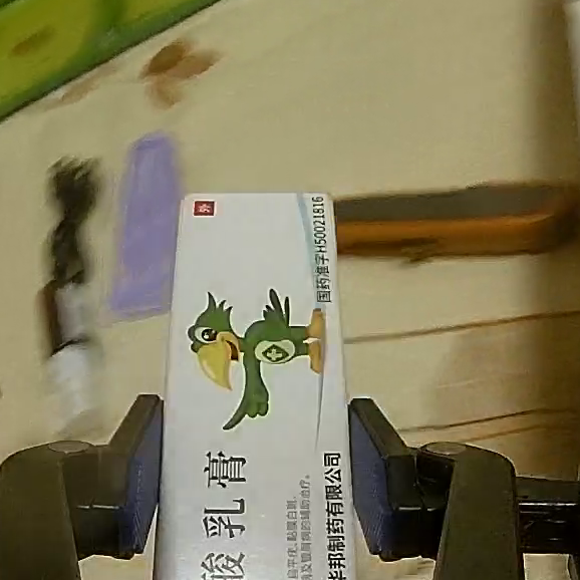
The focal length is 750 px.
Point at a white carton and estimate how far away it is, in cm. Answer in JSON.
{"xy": [254, 513], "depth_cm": 12.3}
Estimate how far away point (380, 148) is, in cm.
40.0
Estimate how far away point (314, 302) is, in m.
0.15
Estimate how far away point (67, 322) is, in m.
0.35
